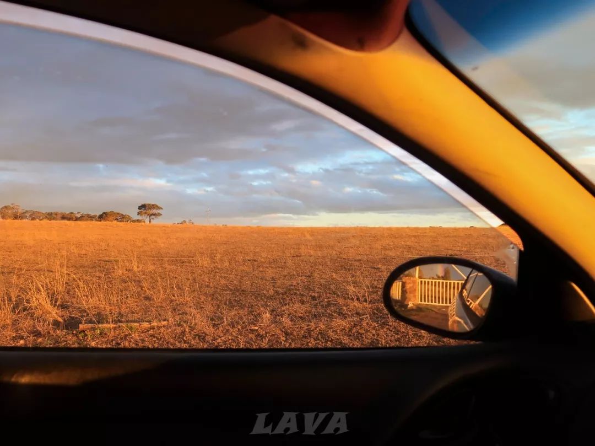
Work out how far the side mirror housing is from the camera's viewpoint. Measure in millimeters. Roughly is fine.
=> About 1003 mm
